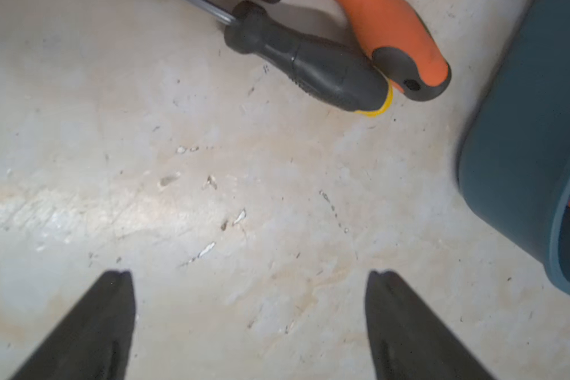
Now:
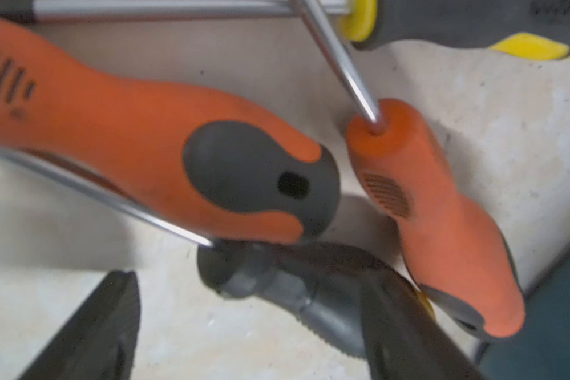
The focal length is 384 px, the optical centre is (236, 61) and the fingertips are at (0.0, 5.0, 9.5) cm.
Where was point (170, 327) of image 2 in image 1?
[217, 113]
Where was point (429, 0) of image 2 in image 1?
out of view
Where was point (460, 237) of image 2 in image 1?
[380, 0]
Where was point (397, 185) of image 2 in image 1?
out of view
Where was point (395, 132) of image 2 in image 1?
out of view
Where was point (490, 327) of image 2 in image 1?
[424, 75]
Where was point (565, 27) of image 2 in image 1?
out of view
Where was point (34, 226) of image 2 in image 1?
[129, 27]
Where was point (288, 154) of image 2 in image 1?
out of view
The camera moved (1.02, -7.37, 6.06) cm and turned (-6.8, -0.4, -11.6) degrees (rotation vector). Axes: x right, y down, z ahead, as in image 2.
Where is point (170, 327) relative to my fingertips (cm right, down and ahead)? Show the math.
In image 1: (217, 113)
Lens distortion: small
Corrected for the turn = (217, 113) rotated by (6.8, 0.4, 11.6) degrees = (214, 63)
Disparity in y = 63 - 327 = -264 px
Pixels from centre = 63 - 61 = 2 px
Depth = (focal length · move down - pixels from centre · move ahead) / disparity = (384 · (-7.37) - 2 · 6.06) / (-264) = (-2830.08 - 12.12) / (-264) = -2842.2 / (-264) = 10.8 cm
Right of the camera ≈ -1.9 cm
Down from the camera ≈ 7.0 cm
From the fingertips = (right, down, depth) - fingertips = (-1.9, 7.0, 10.8) - (0.0, 5.0, 9.5) = (-1.9, 2.0, 1.3) cm
If I closed now, would that point be between the fingertips? no
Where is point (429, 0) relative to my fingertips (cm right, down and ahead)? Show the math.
In image 1: out of view, so can't triangulate
Depth ≈ 7.8 cm
Right of the camera = (x - centre x) · depth / focal length = (429 - 236) · 7.8 / 384 = 3.9 cm
Down from the camera = (y - centre y) · depth / focal length = (0 - 61) · 7.8 / 384 = -1.2 cm
From the fingertips = (right, down, depth) - fingertips = (3.9, -1.2, 7.8) - (0.0, 5.0, 9.5) = (3.9, -6.2, -1.7) cm
If I closed now, would that point be between the fingertips? no
